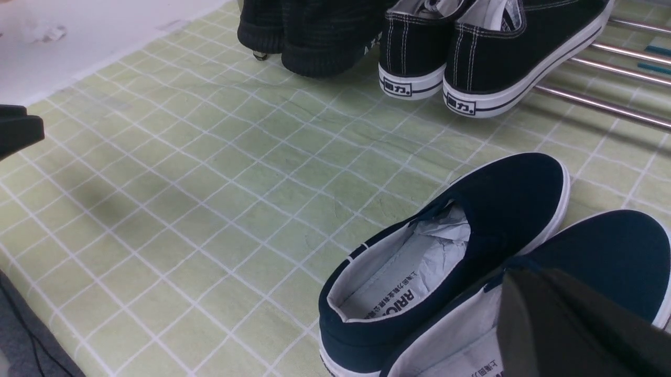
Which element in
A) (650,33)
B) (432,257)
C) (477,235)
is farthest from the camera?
(650,33)

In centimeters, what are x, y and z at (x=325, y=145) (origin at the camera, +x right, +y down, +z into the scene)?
(-2.2, -5.7, 52.4)

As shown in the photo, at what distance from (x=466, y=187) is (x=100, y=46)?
636 millimetres

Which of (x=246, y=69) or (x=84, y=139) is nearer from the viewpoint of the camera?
(x=84, y=139)

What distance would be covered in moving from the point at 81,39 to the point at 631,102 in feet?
2.486

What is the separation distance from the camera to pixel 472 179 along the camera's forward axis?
0.413m

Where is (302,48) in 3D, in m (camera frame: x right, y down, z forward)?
(-0.045, -0.157, 0.503)

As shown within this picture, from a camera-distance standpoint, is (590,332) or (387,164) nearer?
(590,332)

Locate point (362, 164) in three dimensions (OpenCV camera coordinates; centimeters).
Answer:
(1.8, -3.5, 49.8)

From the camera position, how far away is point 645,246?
0.348 metres

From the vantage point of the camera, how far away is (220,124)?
57.0cm

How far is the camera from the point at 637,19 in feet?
2.060

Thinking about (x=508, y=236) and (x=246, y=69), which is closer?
(x=508, y=236)

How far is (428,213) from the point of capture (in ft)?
1.256

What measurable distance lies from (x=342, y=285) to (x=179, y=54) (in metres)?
0.505

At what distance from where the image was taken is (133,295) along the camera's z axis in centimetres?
41.4

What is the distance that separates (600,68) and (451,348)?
0.395 m

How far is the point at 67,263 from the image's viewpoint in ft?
1.465

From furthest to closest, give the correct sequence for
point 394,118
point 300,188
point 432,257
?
point 394,118 → point 300,188 → point 432,257

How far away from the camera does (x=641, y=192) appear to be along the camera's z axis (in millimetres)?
432

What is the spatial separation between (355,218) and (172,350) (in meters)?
0.191

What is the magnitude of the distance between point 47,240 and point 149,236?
104 millimetres

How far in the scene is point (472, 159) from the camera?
487 mm
